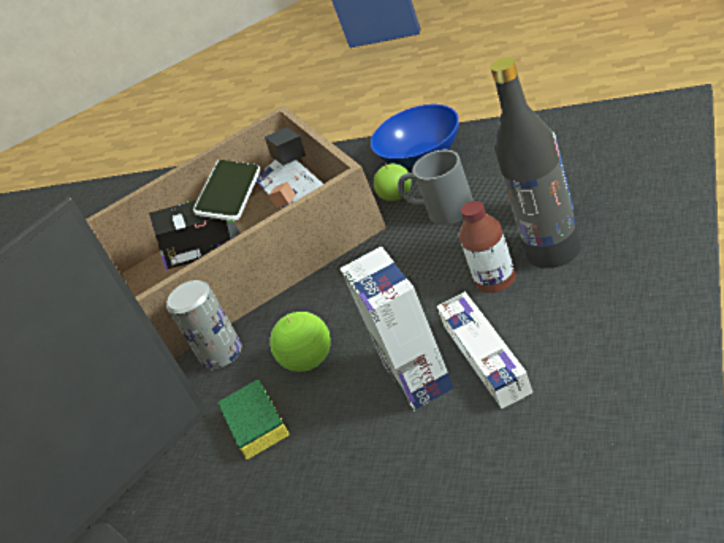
(1) Depth order question: does the surface at (236, 225) come after the mug at (442, 189) going away from the camera? Write 1 for yes and 0 for no.
Solution: 1
(2) Is the block at (285, 146) in front of the bottle at (485, 249), as seen from the camera? Write 1 for yes and 0 for no.
Solution: 0
(3) Where along the depth axis is the surface at (476, 211), counting from the camera?
Solution: 4.2 feet
(4) Depth estimate for the surface at (186, 182), please.
Solution: 5.5 feet
(5) Which object has the greater depth, the surface at (477, 360) or the surface at (235, 349)?
Solution: the surface at (235, 349)
